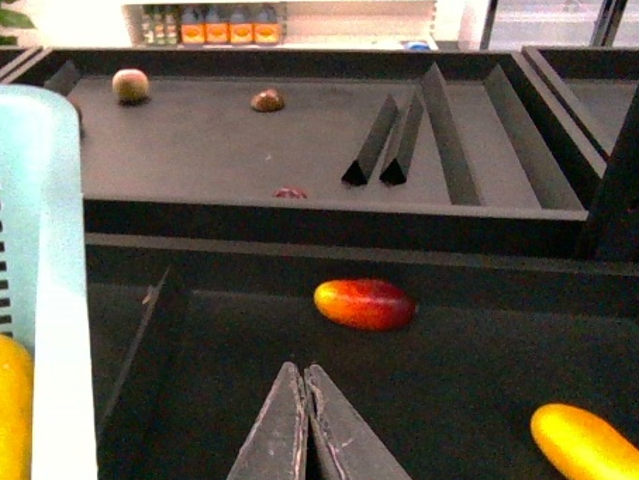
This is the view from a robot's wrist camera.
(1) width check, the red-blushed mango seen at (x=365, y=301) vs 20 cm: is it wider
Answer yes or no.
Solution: No
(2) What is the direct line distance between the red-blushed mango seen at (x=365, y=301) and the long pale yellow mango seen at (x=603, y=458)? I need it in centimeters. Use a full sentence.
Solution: The distance separating the red-blushed mango seen at (x=365, y=301) and the long pale yellow mango seen at (x=603, y=458) is roughly 29.0 cm.
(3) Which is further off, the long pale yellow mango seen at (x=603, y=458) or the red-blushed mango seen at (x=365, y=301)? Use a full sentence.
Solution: Out of the long pale yellow mango seen at (x=603, y=458) and the red-blushed mango seen at (x=365, y=301), the one further from the camera is the red-blushed mango.
